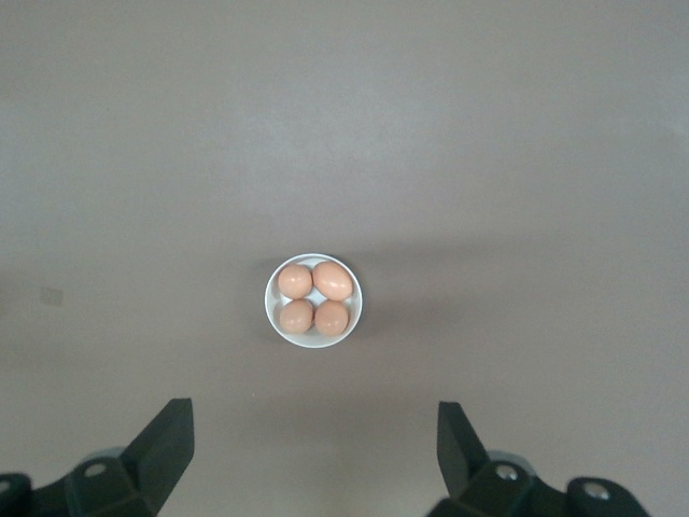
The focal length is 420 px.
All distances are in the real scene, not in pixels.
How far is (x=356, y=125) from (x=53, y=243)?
429 millimetres

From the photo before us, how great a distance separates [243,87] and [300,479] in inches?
21.51

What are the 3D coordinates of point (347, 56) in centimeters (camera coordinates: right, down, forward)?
(0.0, -24.9, 50.7)

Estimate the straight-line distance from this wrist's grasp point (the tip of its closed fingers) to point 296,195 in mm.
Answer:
402

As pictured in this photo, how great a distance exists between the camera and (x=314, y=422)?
59.0 centimetres

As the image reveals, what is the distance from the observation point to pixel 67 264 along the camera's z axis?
1.811ft

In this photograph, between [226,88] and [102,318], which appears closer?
[226,88]

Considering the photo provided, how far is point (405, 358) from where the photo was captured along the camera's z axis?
573 millimetres

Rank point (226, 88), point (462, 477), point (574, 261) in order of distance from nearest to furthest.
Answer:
point (462, 477) < point (226, 88) < point (574, 261)

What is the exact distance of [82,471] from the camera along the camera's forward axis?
4.21 inches

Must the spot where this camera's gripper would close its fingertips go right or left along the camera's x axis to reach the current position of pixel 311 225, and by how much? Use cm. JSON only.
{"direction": "left", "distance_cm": 3.5}

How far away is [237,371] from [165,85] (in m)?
0.383

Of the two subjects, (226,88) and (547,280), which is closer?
(226,88)

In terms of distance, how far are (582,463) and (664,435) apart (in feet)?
0.396

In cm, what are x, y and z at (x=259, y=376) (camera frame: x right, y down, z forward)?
(-12.1, 16.2, 57.9)

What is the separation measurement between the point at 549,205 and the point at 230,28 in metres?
0.456

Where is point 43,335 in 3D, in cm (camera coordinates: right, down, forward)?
(-41.9, 10.4, 56.9)

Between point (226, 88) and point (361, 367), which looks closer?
point (226, 88)

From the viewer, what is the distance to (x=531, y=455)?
1.959 feet

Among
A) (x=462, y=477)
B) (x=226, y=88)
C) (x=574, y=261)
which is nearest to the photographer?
(x=462, y=477)

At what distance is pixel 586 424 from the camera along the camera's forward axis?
589 millimetres

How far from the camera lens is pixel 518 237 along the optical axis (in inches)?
21.40

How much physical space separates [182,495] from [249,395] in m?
0.194

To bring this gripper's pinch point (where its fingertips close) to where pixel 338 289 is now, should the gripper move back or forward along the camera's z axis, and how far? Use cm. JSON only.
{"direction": "forward", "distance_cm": 34.8}

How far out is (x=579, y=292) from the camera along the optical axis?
1.824 ft

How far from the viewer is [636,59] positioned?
1.658 feet

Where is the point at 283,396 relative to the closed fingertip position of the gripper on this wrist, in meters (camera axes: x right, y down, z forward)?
(-0.078, 0.132, 0.420)
